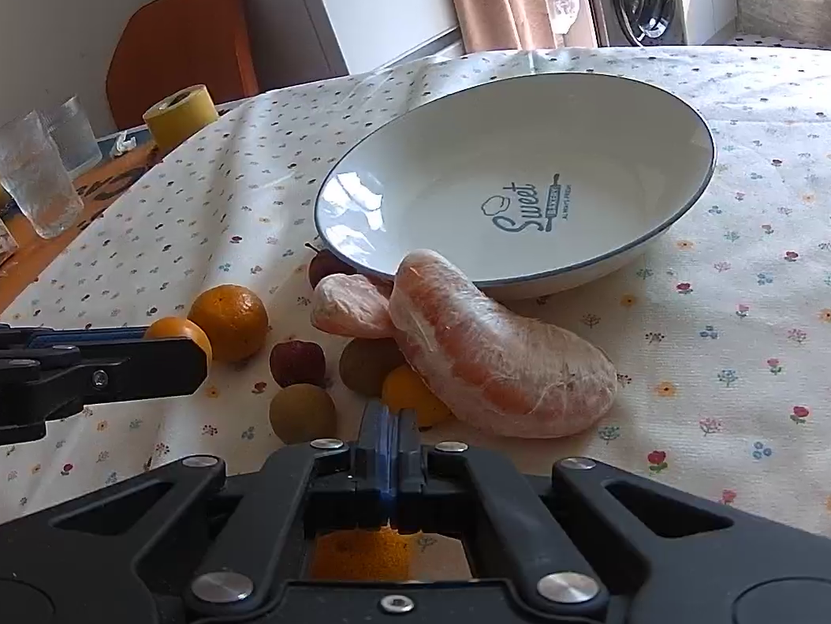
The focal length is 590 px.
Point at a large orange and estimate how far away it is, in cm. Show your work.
Location: (232, 315)
Edges: (212, 289), (253, 353)
Size in the image = √((253 - 212)² + (353 - 289)²) = 76 px
True size ≈ 3.7 cm
Distance from the camera = focal length · true size / size in the image = 590 · 3.7 / 76 = 28.7 cm
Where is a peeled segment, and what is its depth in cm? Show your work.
Location: (508, 373)
Edges: (389, 302), (594, 422)
Size in the image = √((594 - 389)² + (422 - 302)²) = 238 px
True size ≈ 8.4 cm
Distance from the camera = focal length · true size / size in the image = 590 · 8.4 / 238 = 20.8 cm
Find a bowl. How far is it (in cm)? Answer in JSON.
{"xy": [547, 181], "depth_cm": 32.2}
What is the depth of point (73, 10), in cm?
114.7
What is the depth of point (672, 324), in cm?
22.2
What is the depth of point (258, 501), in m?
0.077
